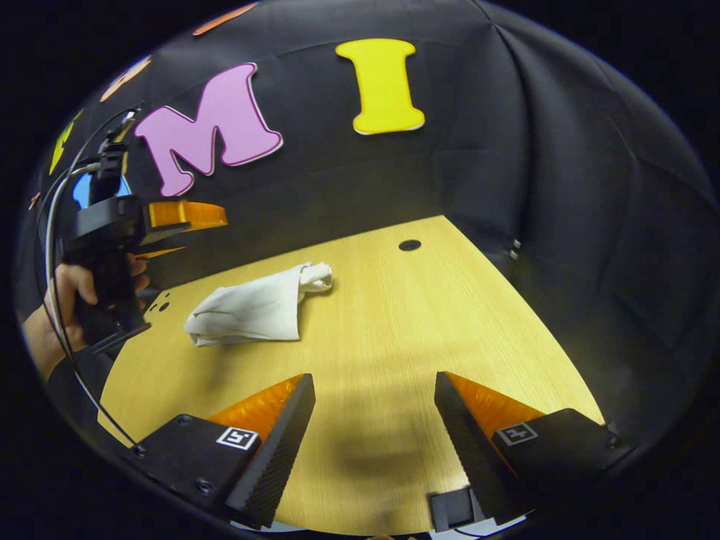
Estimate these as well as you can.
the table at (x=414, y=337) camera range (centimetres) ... 32.7
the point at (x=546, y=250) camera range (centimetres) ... 52.0
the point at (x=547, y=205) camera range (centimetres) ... 47.8
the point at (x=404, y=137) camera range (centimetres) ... 48.6
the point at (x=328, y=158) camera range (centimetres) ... 50.3
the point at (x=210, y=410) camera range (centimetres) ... 27.1
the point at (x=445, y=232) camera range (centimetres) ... 57.0
